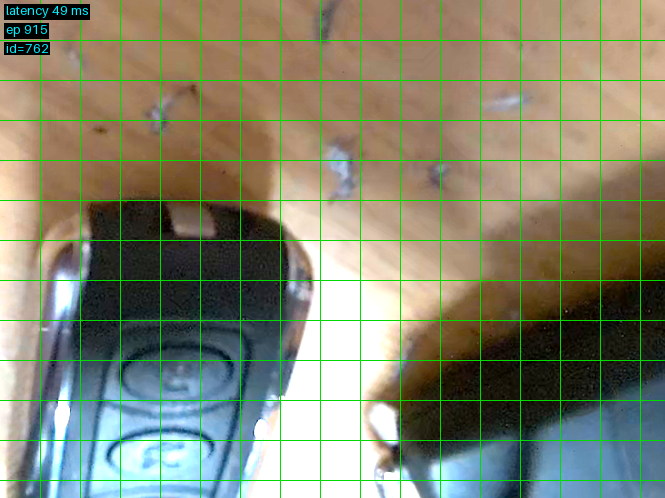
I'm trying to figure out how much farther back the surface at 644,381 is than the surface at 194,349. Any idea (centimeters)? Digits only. 2.7
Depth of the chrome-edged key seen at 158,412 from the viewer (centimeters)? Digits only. 7.3
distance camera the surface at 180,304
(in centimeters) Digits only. 6.8
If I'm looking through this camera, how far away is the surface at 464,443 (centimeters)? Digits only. 9.8
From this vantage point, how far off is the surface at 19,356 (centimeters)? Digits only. 7.8
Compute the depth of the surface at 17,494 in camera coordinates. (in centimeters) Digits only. 7.6
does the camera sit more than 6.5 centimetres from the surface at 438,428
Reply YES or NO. YES
